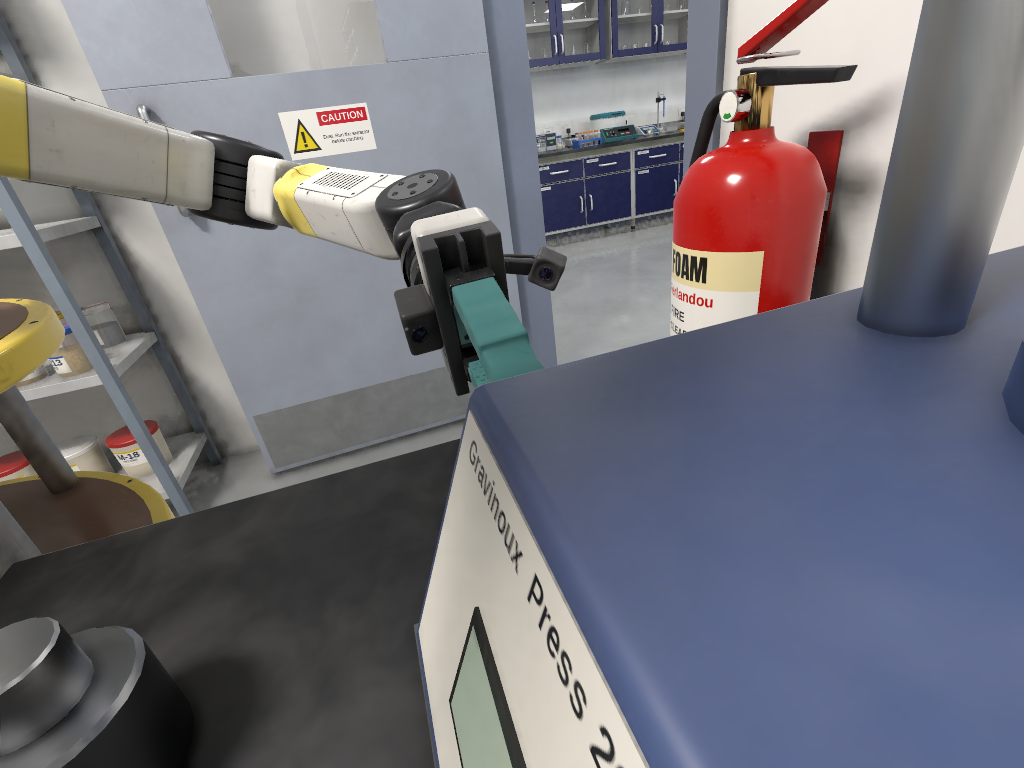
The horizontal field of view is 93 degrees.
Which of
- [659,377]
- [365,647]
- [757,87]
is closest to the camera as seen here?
[659,377]

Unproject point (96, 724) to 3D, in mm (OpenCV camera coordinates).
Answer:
(-129, 106, 150)

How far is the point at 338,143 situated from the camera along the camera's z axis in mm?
1402

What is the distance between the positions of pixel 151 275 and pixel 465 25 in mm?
1258

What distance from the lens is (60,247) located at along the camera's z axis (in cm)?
148.0

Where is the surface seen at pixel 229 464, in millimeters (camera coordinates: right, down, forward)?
(-1081, 308, 1852)

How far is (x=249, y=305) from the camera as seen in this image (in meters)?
1.493

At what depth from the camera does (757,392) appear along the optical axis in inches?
5.15

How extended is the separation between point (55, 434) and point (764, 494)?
2.289 m

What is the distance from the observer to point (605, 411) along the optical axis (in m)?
0.132

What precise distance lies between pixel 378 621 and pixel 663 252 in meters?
3.972

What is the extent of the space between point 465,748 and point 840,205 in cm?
60.9

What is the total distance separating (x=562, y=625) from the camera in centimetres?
8.7

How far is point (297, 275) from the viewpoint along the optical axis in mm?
1505

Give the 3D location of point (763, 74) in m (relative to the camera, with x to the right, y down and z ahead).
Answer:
(0.231, -0.284, 0.444)

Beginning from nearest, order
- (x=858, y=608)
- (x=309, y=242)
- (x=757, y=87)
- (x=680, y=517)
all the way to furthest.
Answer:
(x=858, y=608)
(x=680, y=517)
(x=757, y=87)
(x=309, y=242)

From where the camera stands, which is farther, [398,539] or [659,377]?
[398,539]

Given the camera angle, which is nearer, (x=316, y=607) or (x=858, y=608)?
(x=858, y=608)

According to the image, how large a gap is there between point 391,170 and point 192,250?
617 mm

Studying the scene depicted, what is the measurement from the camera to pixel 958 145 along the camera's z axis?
0.124 metres

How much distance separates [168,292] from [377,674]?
183.6cm

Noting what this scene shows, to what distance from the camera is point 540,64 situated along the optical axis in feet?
13.553
